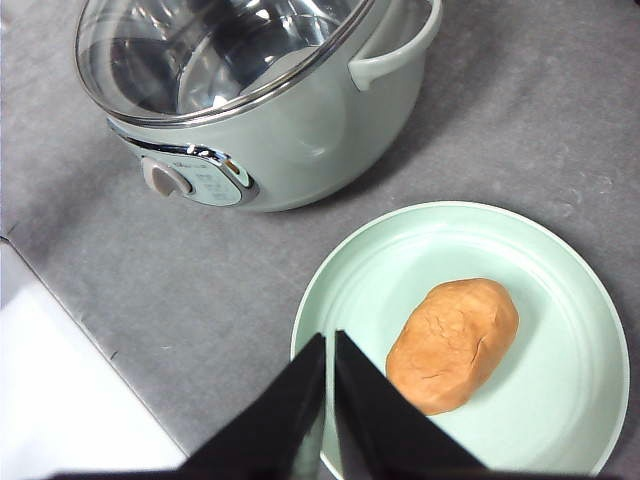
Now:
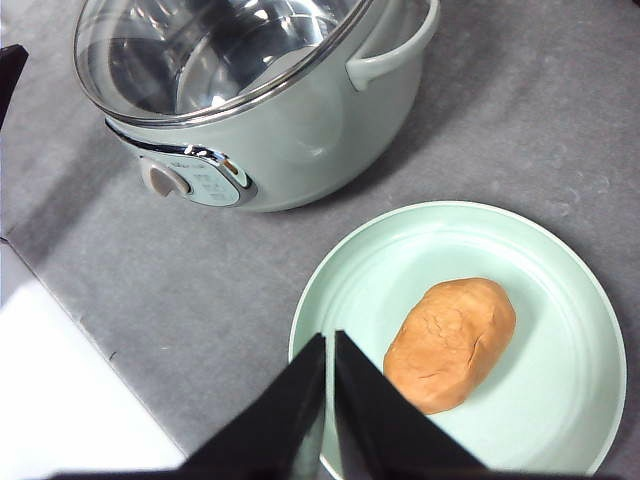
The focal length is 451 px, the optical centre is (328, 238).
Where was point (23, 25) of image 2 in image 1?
[24, 25]
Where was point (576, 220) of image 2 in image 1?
[578, 220]
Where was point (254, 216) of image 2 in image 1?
[256, 216]
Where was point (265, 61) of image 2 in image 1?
[266, 61]
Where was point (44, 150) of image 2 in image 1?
[45, 150]
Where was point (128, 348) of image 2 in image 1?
[129, 348]
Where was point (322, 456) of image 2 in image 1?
[323, 455]
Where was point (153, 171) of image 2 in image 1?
[155, 171]
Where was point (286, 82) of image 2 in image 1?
[288, 82]
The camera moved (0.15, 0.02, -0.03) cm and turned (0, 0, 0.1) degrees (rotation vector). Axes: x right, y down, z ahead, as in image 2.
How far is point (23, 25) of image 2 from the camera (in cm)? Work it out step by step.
In image 1: (24, 25)
Lens distortion: small
Corrected for the turn = (24, 25) rotated by (0, 0, -0.1) degrees = (24, 26)
Disparity in x = 24 − 23 = 1 px, too small to triangulate
Depth by eye ≈ 66.1 cm
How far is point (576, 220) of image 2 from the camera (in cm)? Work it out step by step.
In image 1: (578, 220)
Lens distortion: small
Corrected for the turn = (578, 220) rotated by (0, 0, -0.1) degrees = (578, 220)
Disparity in x = 578 − 576 = 2 px, too small to triangulate
Depth by eye ≈ 30.9 cm
